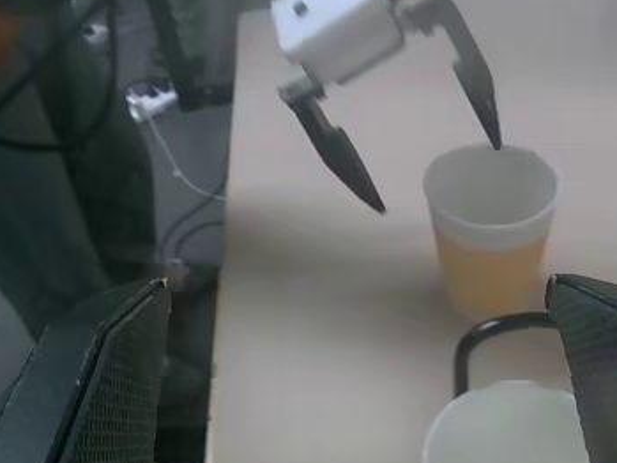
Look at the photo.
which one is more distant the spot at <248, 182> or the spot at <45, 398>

The spot at <248, 182>

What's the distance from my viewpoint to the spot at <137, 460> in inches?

Roughly 3.3 inches

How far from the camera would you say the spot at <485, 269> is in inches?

Roughly 14.8 inches

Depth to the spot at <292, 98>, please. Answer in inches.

Roughly 14.0 inches

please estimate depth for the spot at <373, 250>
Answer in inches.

Roughly 18.1 inches

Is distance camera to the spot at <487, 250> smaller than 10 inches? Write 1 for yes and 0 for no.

0

